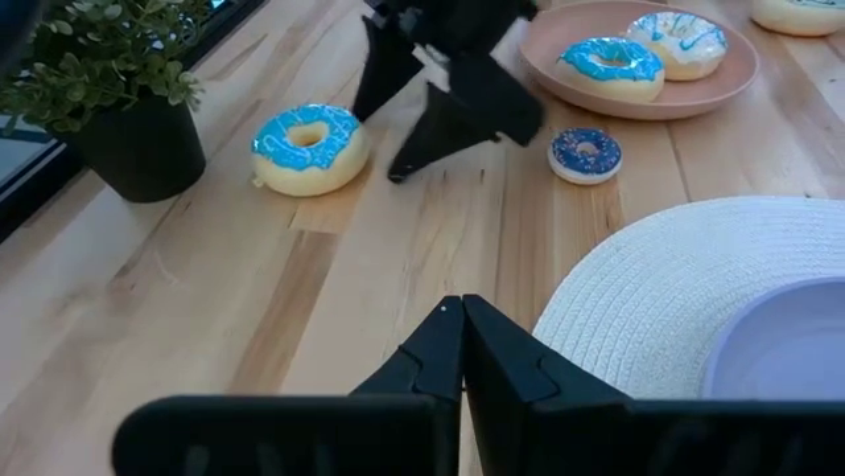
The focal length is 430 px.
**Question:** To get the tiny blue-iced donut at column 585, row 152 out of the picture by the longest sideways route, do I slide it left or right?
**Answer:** Left.

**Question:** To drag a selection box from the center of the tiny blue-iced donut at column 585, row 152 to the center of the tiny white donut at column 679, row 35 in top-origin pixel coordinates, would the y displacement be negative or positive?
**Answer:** Negative.

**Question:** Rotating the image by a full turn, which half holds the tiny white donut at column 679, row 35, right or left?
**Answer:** Right.

